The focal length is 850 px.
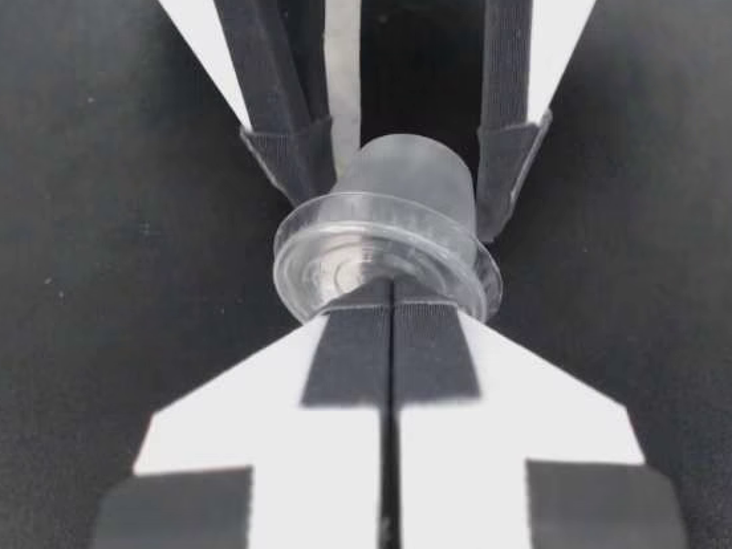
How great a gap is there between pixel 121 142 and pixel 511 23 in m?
0.109

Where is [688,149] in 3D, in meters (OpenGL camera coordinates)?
(0.075, 0.029, -0.194)

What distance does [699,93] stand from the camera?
198 millimetres

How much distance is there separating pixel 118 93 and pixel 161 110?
12 mm

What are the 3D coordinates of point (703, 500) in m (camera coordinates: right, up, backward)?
(0.069, -0.046, -0.171)

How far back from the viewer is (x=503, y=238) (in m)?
0.190

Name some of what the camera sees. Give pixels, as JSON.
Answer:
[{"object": "lid", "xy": [386, 256]}]

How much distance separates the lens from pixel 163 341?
188mm

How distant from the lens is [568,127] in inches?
7.76

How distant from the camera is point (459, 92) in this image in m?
0.201

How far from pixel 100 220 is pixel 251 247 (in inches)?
1.42

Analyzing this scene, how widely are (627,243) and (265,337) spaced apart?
83 millimetres

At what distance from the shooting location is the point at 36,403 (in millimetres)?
186

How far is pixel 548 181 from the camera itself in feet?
0.635

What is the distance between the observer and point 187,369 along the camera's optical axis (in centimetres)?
18.6
